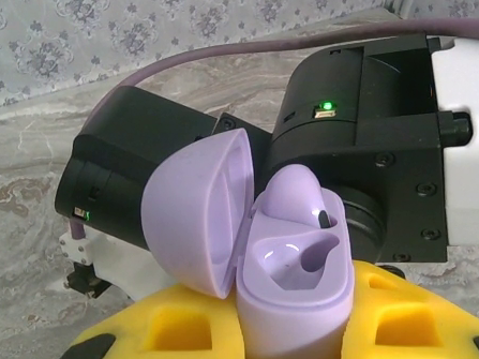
1. If a caption for this image read 'the lilac earbud at (294, 197) is on the right, the lid at (198, 196) is on the left', would the caption contain an error?
a: no
b: yes
a
2. If you tore the picture into two strips with a vertical tear separating the lilac earbud at (294, 197) from the lid at (198, 196), which strip would the lilac earbud at (294, 197) be on, the right or left strip?
a: right
b: left
a
